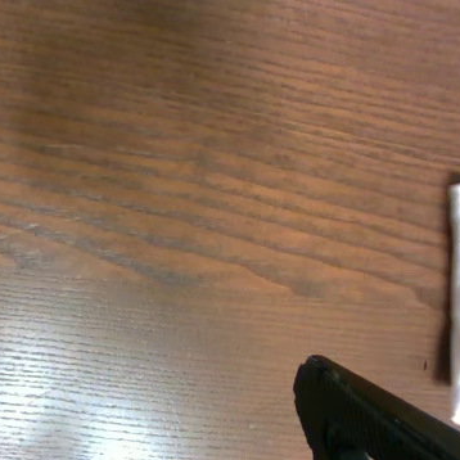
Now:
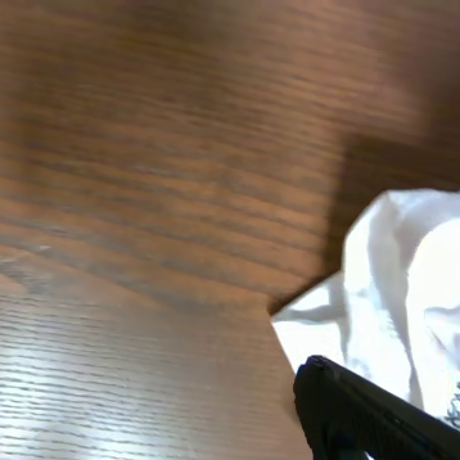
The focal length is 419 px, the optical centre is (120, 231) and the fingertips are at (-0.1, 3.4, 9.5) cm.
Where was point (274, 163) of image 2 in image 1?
[246, 143]
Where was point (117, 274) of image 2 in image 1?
[102, 249]
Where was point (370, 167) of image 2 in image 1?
[338, 144]
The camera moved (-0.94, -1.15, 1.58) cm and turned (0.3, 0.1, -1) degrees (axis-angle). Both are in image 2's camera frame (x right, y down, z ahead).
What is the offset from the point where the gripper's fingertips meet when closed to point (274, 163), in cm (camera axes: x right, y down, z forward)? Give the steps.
Match in image 1: (246, 143)
Lens distortion: small
Without the rotation = (246, 143) rotated by (-0.3, -0.1, 1) degrees = (247, 148)
Shift in x = 247 − 274 = -27 px
Pixels from centre = 247 − 120 = 127 px
Depth = (focal length × move right − pixels from centre × move ahead) / shift = (419 × (-0.94) − 127 × 1.58) / (-27) = (-393.86 − 200.66) / (-27) = -594.52 / (-27) = 22.0 cm
Right of the camera = (x − centre x) × depth / focal length = (274 − 120) × 22.0 / 419 = 8.1 cm
Down from the camera = (y − centre y) × depth / focal length = (163 − 231) × 22.0 / 419 = -3.6 cm
From the fingertips = (right, down, depth) − fingertips = (8.1, -3.6, 22.0) − (-0.1, 3.4, 9.5) = (8.2, -7.0, 12.5) cm
Is that point where the fingertips would close? no
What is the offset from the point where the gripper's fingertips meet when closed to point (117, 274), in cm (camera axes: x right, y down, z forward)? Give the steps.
Match in image 1: (102, 249)
Lens distortion: small
Without the rotation = (102, 249) rotated by (-0.3, -0.1, 1) degrees = (101, 251)
Shift in y = 251 − 274 = -23 px
Pixels from centre = 251 − 231 = 20 px
Depth = (focal length × move down − pixels from centre × move ahead) / shift = (419 × (-1.15) − 20 × 1.58) / (-23) = (-481.85 − 31.6) / (-23) = -513.45 / (-23) = 22.3 cm
Right of the camera = (x − centre x) × depth / focal length = (117 − 120) × 22.3 / 419 = -0.2 cm
Down from the camera = (y − centre y) × depth / focal length = (274 − 231) × 22.3 / 419 = 2.3 cm
From the fingertips = (right, down, depth) − fingertips = (-0.2, 2.3, 22.3) − (-0.1, 3.4, 9.5) = (-0.1, -1.1, 12.8) cm
Is that point where the fingertips would close? no
